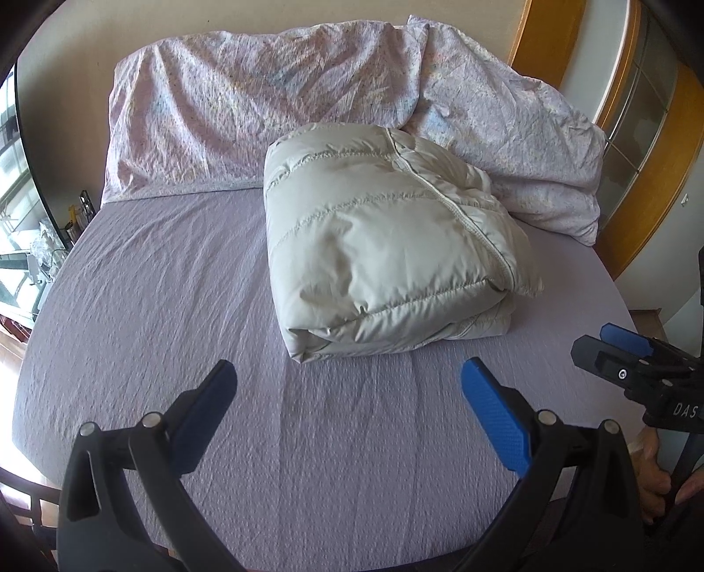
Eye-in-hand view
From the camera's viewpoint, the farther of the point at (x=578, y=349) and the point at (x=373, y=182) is the point at (x=373, y=182).
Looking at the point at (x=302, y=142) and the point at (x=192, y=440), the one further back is the point at (x=302, y=142).
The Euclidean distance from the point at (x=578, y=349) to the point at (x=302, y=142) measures 32 centimetres.
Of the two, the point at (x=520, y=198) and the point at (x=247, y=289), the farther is the point at (x=520, y=198).
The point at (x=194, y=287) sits 27 centimetres from the camera.
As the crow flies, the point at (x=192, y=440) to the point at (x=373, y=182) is 23 centimetres.
